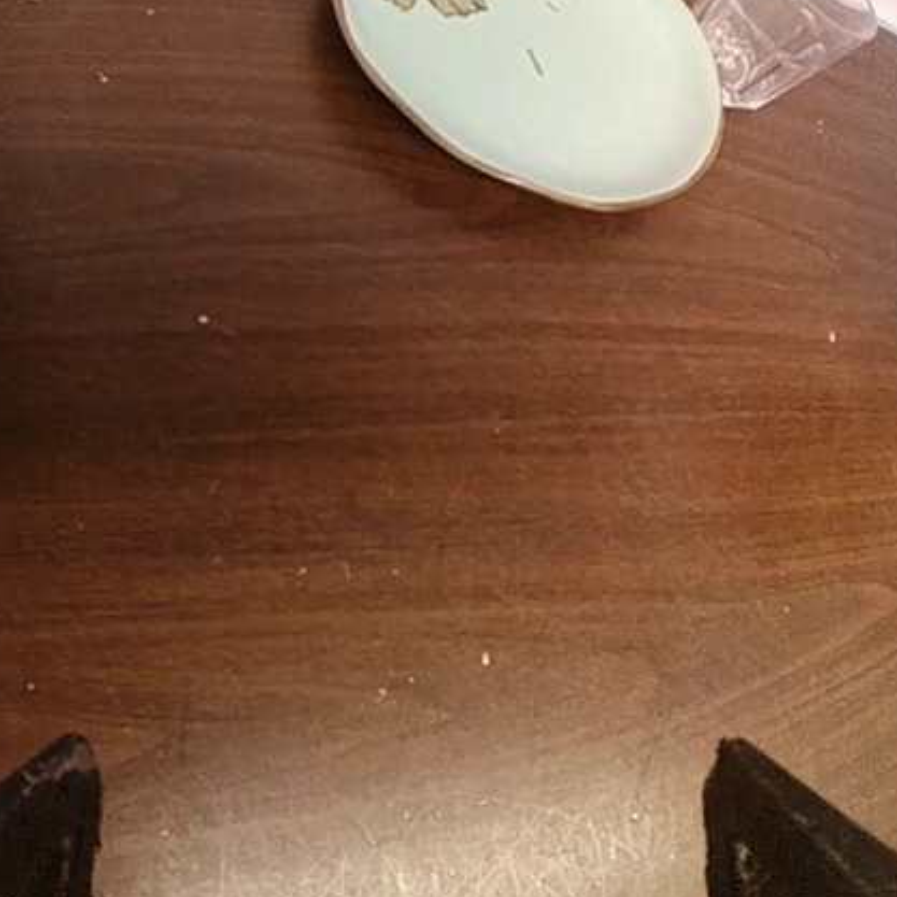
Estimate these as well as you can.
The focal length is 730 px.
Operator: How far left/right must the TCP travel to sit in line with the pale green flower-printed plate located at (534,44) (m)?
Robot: 0.059 metres to the right.
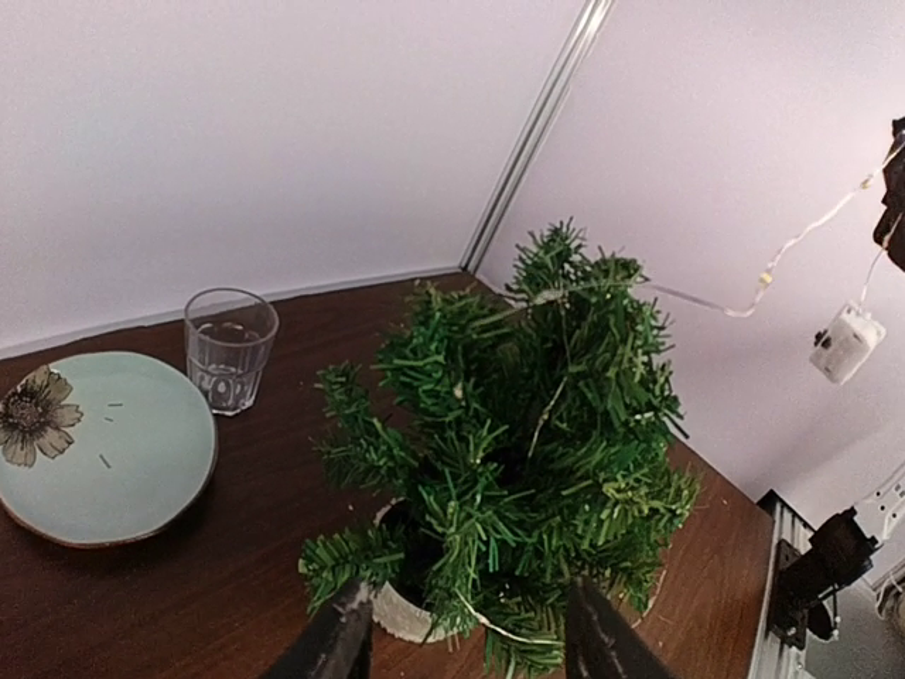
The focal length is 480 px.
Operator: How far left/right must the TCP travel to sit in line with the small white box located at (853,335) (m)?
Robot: 0.130 metres to the right.
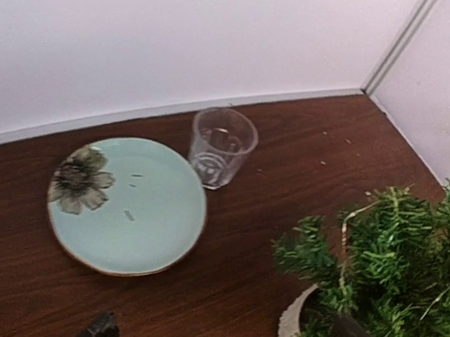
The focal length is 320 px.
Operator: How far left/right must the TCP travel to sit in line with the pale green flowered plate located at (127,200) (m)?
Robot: 0.122 metres to the left.
